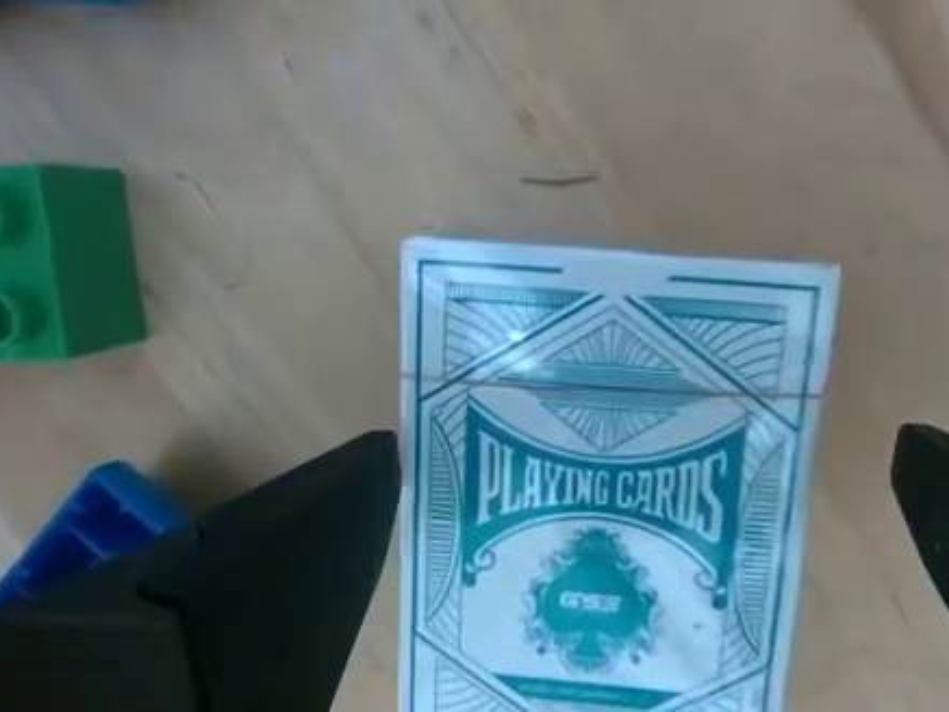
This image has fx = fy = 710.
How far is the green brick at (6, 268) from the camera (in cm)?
11.4
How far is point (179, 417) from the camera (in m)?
0.133
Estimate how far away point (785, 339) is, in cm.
10.3
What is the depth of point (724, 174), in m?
0.118
